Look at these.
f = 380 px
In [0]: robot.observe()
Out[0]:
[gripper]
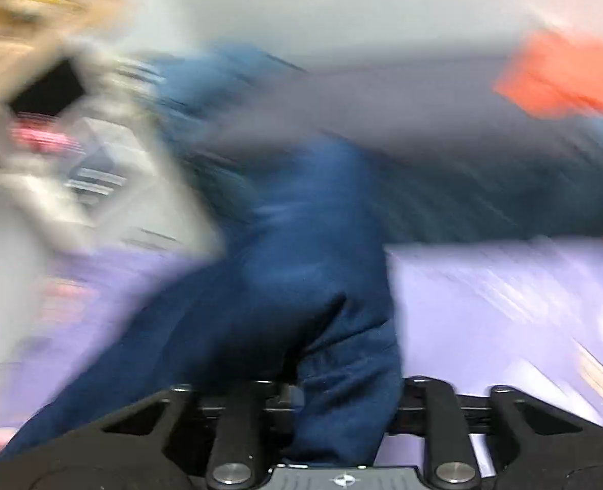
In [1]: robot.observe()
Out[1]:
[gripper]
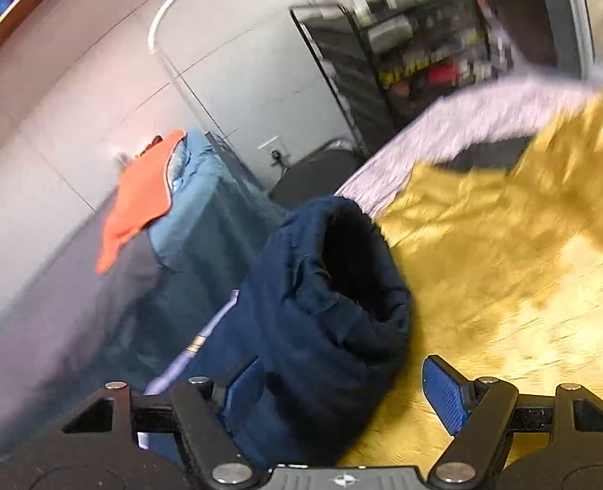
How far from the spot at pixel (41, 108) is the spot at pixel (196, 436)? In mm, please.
roughly 1314 mm

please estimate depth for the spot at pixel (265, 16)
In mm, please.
roughly 1019 mm

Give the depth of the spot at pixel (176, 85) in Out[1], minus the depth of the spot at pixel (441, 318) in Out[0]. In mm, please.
694 mm

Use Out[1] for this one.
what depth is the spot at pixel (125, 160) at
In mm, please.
roughly 1127 mm

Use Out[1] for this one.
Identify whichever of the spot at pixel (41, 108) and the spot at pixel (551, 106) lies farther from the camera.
the spot at pixel (41, 108)

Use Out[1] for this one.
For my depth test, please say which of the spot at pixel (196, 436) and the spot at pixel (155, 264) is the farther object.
the spot at pixel (155, 264)

